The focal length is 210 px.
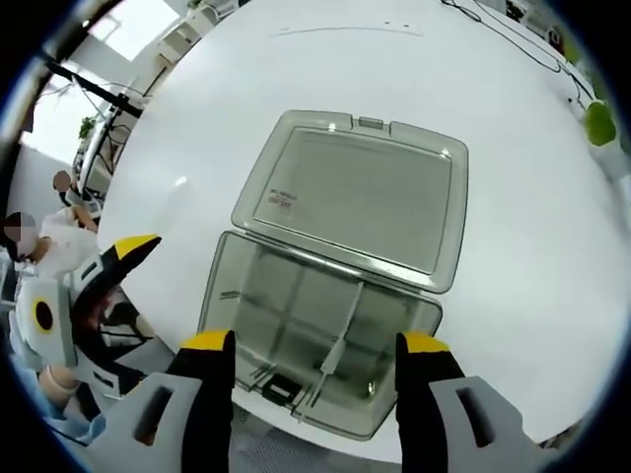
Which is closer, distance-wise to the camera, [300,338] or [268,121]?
[300,338]

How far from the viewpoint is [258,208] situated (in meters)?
0.15

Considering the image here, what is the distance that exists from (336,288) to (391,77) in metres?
0.24

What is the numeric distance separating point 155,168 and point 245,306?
0.31 meters

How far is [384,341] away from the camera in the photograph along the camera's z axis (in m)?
0.15

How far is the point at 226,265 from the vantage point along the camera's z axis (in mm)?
155

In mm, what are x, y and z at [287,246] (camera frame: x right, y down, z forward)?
(-19, 4, 137)

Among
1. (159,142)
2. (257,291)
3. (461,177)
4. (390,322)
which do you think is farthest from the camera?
(159,142)

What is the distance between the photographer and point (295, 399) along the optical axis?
0.417 feet

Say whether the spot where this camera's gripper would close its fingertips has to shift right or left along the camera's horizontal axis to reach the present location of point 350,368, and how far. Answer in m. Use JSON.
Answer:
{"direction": "right", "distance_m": 0.025}

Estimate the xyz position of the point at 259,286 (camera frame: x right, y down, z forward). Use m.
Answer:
(-0.051, 0.041, 0.182)

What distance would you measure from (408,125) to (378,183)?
5.6 centimetres

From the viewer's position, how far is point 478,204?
0.450ft

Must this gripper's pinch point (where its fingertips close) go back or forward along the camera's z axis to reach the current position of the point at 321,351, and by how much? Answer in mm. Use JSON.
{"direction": "forward", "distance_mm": 33}

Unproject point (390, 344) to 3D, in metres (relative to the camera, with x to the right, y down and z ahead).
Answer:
(0.059, 0.082, 0.144)

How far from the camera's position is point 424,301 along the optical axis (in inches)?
4.06

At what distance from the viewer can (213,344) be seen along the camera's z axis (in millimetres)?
118

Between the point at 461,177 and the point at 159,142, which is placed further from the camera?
the point at 159,142

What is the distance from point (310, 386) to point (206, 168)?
0.27m

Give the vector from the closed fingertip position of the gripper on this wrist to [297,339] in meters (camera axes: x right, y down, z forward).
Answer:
(-0.020, 0.023, 0.040)

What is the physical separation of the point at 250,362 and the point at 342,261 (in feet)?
0.47

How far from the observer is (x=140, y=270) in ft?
0.82

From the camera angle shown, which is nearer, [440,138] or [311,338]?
[440,138]

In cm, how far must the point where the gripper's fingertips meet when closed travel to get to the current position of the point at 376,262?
5.9

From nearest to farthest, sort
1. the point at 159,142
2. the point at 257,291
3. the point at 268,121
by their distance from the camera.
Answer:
the point at 257,291, the point at 268,121, the point at 159,142

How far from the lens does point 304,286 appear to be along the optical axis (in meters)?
0.17
